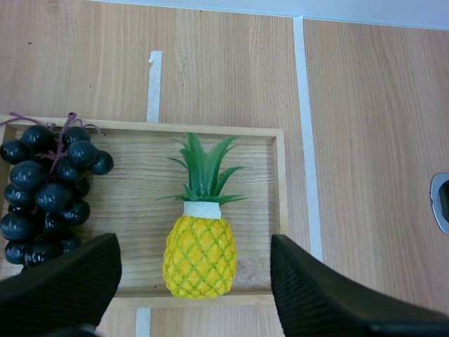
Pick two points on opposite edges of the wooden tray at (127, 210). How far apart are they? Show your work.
Real span: about 15.8 cm
Opposite edges: (177, 305), (186, 125)
Apparent span = sqrt((186 - 177)^2 + (305 - 125)^2) = 180 px
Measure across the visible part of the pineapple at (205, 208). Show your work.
Real span: about 11.0 cm
Opposite edges: (199, 298), (209, 152)
Apparent span = sqrt((209 - 199)^2 + (298 - 152)^2) = 146 px
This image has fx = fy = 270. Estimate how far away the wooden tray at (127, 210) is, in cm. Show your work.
Depth = focal length * real span / apparent span = 270 * 15.8 / 180 = 23.7 cm
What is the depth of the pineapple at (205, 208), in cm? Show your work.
Depth = focal length * real span / apparent span = 270 * 11.0 / 146 = 20.3 cm
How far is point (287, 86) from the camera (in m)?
0.304
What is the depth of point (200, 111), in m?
0.287
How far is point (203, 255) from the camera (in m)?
0.194
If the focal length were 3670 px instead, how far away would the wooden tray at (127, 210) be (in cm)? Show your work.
Depth = focal length * real span / apparent span = 3670 * 15.8 / 180 = 322.1 cm
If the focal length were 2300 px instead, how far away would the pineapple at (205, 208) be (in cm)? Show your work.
Depth = focal length * real span / apparent span = 2300 * 11.0 / 146 = 173.3 cm
